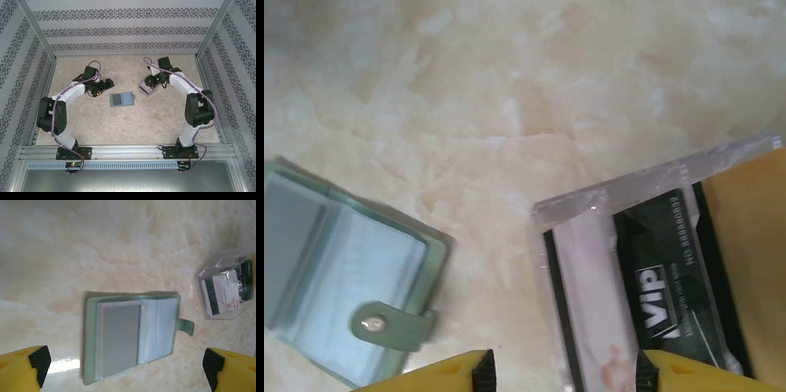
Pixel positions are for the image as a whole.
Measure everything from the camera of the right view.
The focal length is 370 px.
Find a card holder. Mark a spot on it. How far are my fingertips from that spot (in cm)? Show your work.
Where the fingertips would meet: at (566, 368), depth: about 9.3 cm
Card holder: at (430, 255), depth: about 21.9 cm
Ahead = object depth - fingertip depth = 21.9 - 9.3 = 12.6 cm
Right of the fingertips: about -8.0 cm
Down from the fingertips: about -2.0 cm
Straight-line distance = sqrt(ahead^2 + right^2 + down^2) = sqrt(12.6^2 + (-8.0)^2 + (-2.0)^2) = 15.1 cm
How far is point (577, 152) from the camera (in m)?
0.213
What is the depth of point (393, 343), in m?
0.196
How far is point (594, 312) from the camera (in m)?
0.166
